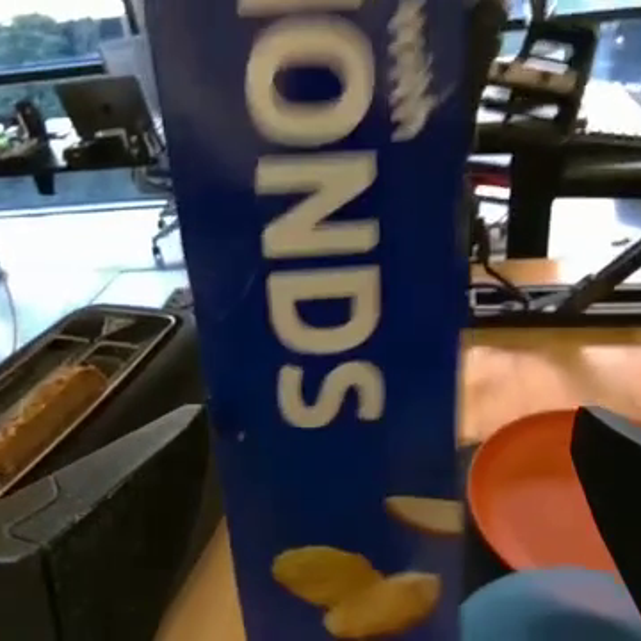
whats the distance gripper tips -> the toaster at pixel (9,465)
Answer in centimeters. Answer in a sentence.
The distance from the fingertips to the toaster at pixel (9,465) is 28.2 cm.
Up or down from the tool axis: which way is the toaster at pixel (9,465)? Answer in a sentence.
In the tool frame, pointing straight at the toaster at pixel (9,465) requires the gripper to move down.
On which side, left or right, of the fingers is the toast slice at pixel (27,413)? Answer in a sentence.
To reach the toast slice at pixel (27,413), the hand has to go left.
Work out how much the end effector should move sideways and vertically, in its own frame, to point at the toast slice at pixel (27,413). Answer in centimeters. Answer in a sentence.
The alignment correction needed for the toast slice at pixel (27,413) in the gripper's frame is 18.5 cm left and 10.2 cm down.
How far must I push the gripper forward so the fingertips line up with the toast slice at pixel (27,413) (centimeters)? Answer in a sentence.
For the fingertips to be even with the toast slice at pixel (27,413), the arm must advance 19.1 cm.
